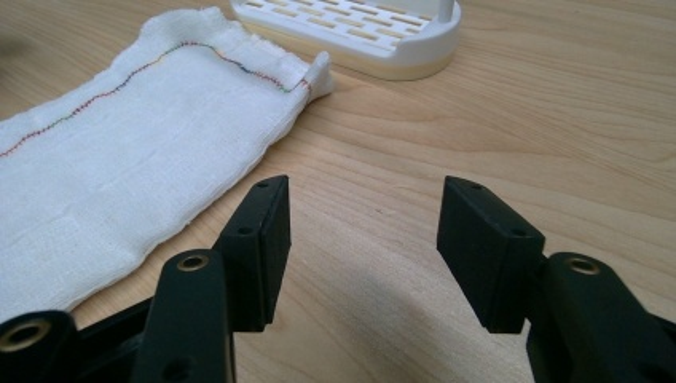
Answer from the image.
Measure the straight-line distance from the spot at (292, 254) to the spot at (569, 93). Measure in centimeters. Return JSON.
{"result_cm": 17.0}
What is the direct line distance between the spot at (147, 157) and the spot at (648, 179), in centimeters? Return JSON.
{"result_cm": 23.0}
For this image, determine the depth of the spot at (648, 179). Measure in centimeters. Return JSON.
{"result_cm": 14.9}
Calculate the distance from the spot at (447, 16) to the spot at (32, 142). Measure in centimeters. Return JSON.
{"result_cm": 23.4}
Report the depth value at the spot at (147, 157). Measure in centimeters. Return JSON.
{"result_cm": 17.2}
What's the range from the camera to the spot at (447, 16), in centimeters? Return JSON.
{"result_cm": 18.7}
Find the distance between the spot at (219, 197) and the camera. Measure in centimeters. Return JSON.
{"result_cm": 15.7}
